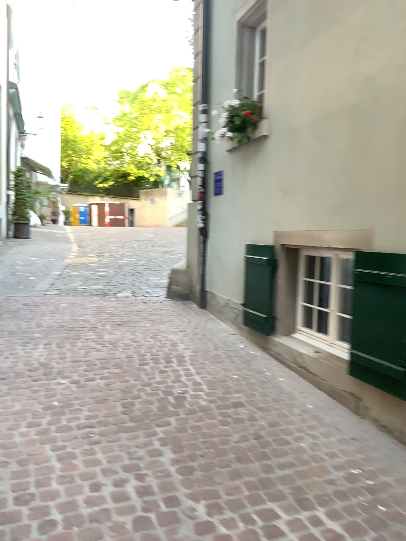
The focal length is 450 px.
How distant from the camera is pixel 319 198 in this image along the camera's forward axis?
3543mm

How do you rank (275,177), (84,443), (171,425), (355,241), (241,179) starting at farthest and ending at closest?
(241,179) > (275,177) > (355,241) > (171,425) > (84,443)

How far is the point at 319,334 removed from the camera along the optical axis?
399 centimetres

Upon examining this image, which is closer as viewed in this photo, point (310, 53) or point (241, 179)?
point (310, 53)

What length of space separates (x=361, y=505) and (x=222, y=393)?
1340 millimetres

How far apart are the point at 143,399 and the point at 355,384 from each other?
146 centimetres

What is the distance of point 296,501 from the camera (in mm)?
2092

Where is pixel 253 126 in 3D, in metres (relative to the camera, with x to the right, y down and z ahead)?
(0.51, -1.35, 4.43)

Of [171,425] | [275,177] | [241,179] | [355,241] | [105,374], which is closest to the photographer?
[171,425]

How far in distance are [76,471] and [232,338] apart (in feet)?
8.56

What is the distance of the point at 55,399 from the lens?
3.08 meters

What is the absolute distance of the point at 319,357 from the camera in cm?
356

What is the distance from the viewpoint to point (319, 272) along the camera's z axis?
4070 mm

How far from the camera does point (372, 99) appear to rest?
9.61ft

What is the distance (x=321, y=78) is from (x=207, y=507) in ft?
9.98

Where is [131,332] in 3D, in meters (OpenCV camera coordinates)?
(-0.74, 0.70, 4.73)

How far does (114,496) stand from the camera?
2.08 metres

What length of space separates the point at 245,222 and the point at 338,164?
169cm

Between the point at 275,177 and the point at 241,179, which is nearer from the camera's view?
the point at 275,177

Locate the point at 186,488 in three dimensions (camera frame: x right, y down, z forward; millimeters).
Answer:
(-77, 1069, 2156)

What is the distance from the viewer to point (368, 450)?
8.41ft

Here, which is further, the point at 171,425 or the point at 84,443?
the point at 171,425

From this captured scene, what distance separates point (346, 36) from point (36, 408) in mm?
3306
